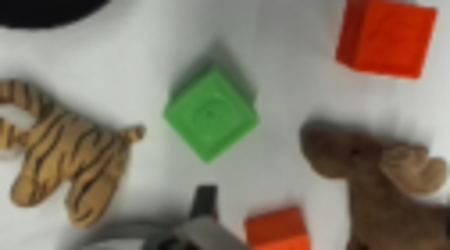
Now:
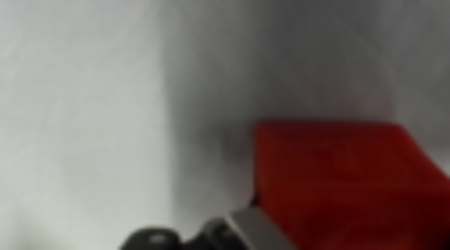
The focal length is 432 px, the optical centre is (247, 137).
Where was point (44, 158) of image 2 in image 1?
[240, 5]
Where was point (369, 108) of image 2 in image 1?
out of view
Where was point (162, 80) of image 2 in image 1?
out of view
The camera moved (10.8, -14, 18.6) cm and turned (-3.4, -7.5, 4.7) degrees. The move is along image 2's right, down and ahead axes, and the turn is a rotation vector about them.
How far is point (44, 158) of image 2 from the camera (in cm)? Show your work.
Same point in image 1: (240, 5)
Lens distortion: small
With the camera's turn undone = (240, 5) rotated by (3.4, 7.5, -4.7) degrees = (285, -26)
Shift in x = 285 − 44 = 241 px
Pixels from centre = 285 − 247 = 38 px
Depth = (focal length × move right − pixels from centre × move ahead) ÷ shift = (432 × 10.8 − 38 × 18.6) ÷ 241 = (4665.6 − 706.8) ÷ 241 = 3958.8 ÷ 241 = 16.4 cm
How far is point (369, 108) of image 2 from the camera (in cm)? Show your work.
Same point in image 1: out of view, so can't triangulate
Depth by eye ≈ 15.4 cm
